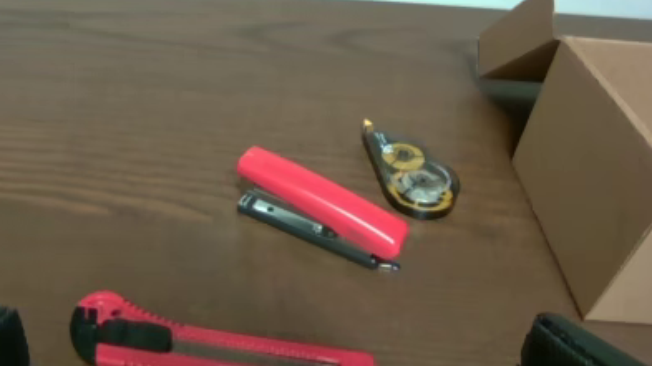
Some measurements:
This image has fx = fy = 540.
1. From where this photo was taken, how far away is the spot at (105,166), in centimetres?
34.5
2. From where this photo was taken, how far away is the spot at (204,302), in centimetres?
27.9
3. From where this photo was taken, how far away is the spot at (642,131), in centimetres?
26.1
4. From where this photo was taken, how far away is the spot at (357,303), in centimetres?
29.2
5. From where this photo was taken, how far away is the spot at (347,35), in centimetres?
52.4
6. From where this photo was taken, how far away is the spot at (165,191), in centimetres?
33.5
7. Give me the range from the camera to the spot at (617,340). Report lengths in centimetres.
29.8
